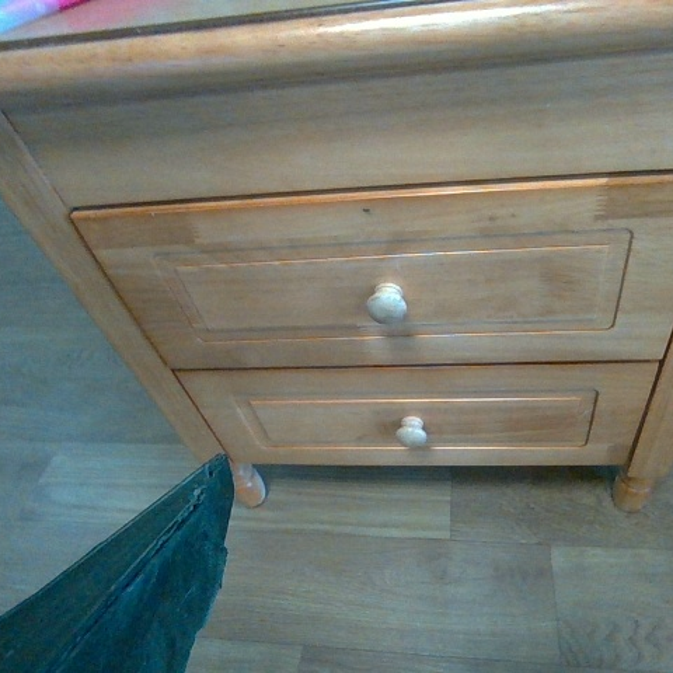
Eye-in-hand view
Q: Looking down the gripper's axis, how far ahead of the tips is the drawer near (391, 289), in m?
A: 0.246 m
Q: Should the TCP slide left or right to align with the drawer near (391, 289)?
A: Left
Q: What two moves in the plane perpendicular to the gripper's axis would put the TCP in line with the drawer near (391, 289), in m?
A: Left 0.017 m and down 0.077 m
